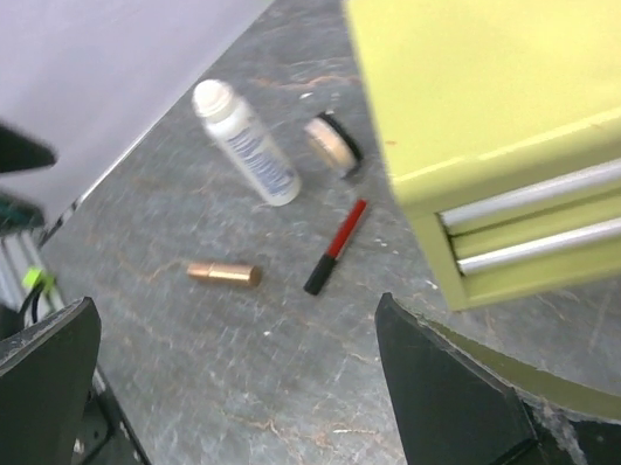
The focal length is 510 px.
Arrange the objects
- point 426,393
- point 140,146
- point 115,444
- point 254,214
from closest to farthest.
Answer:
point 426,393, point 115,444, point 254,214, point 140,146

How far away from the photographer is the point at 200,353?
0.478 meters

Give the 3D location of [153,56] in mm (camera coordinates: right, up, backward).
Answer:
(-232, 260, -730)

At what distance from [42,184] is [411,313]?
72.7cm

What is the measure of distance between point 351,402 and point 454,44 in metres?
0.266

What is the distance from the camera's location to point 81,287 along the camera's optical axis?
59.2 centimetres

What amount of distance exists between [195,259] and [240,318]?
99mm

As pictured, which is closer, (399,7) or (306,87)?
(399,7)

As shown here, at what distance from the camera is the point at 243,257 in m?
0.516

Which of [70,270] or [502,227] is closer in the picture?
[502,227]

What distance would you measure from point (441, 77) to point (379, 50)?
0.139ft

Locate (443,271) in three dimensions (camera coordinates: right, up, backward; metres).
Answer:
(0.087, -0.026, -0.349)

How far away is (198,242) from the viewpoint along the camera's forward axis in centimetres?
55.2

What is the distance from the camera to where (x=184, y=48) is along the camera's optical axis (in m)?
0.756

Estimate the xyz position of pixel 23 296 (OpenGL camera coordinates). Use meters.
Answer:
(-0.383, -0.085, -0.627)

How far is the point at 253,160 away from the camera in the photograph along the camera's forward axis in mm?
469

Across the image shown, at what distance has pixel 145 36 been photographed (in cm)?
70.8

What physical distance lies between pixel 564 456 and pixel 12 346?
97 mm

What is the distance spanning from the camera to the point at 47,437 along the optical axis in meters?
0.101

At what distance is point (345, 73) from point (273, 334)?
31.2 cm

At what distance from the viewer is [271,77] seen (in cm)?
64.1

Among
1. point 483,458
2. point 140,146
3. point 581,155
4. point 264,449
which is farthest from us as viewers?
point 140,146

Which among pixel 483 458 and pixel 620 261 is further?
pixel 620 261
